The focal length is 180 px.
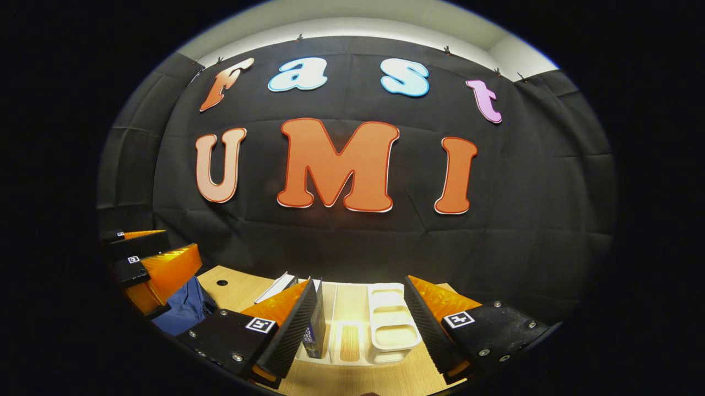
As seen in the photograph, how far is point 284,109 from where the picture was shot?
47.0 cm

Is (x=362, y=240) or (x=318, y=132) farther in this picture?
(x=362, y=240)

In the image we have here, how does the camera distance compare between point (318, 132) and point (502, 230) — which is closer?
point (318, 132)

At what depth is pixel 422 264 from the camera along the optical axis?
0.594 metres

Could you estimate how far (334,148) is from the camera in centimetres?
48.8

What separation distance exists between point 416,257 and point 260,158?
66.0cm

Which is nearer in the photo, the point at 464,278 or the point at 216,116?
the point at 216,116

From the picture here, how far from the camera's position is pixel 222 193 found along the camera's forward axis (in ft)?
1.673

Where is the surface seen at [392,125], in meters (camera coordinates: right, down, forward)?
(0.122, -0.271, 0.490)

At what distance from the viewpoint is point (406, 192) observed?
528 mm

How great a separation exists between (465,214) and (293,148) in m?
0.642

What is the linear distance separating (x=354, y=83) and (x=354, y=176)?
380 mm

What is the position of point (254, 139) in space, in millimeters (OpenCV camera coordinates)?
(-321, -233, 473)

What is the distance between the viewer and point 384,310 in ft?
1.148

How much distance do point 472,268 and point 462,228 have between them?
0.259 m

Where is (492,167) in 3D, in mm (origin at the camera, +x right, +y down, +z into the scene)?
(562, -162, 536)

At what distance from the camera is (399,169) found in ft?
1.684

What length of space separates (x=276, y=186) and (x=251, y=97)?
416 millimetres

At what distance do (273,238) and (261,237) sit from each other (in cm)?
5.1

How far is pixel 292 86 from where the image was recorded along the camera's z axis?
0.467m

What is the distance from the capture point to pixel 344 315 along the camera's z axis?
0.425 m
